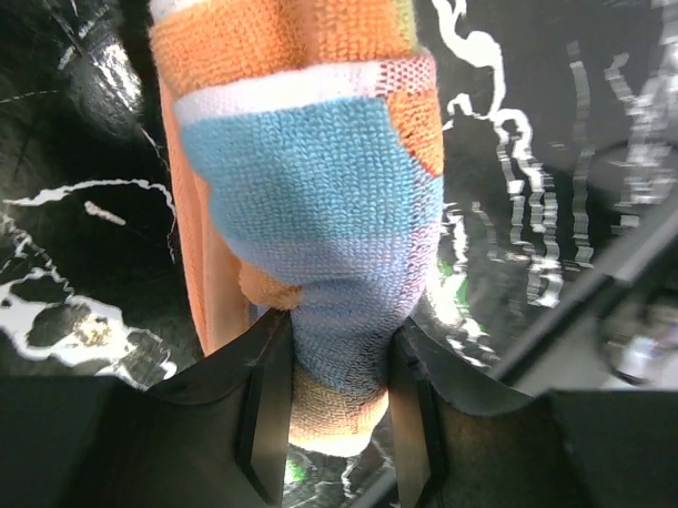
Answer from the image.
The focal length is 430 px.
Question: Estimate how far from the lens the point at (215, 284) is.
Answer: 4.7in

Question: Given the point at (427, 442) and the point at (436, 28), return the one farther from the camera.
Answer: The point at (436, 28)

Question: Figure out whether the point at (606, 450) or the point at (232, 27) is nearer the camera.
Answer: The point at (606, 450)

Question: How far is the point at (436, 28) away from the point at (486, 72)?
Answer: 1.3in

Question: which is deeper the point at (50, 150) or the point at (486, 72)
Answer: The point at (486, 72)

